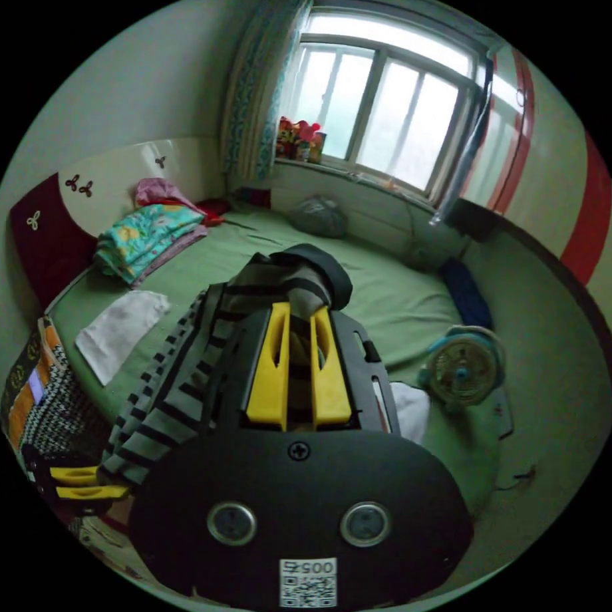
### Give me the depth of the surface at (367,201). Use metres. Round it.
1.22 metres from the camera.

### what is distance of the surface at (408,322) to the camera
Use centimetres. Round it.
The camera is 79 centimetres from the surface at (408,322).

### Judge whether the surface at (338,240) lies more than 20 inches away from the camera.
yes

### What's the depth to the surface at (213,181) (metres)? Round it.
Maybe 1.24 metres.

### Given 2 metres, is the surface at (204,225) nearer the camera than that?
yes

